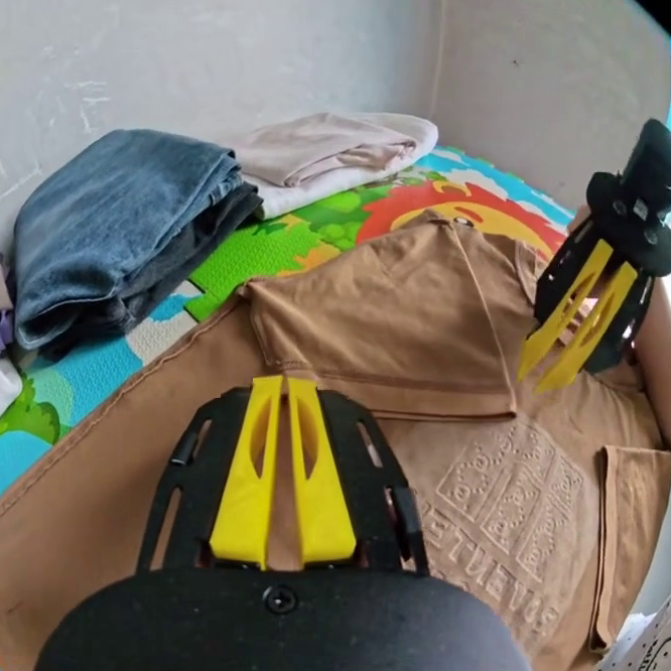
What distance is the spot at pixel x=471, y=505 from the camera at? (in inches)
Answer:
7.8 inches.
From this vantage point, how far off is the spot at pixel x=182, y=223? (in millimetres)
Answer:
I'd estimate 293 millimetres.
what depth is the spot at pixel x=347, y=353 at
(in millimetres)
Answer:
I'd say 277 millimetres.
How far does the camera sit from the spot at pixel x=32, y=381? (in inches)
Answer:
That's 9.0 inches.
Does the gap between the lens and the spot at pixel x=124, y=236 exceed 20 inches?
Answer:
no
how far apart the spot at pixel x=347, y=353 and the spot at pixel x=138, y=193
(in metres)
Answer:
Estimated: 0.324 metres.
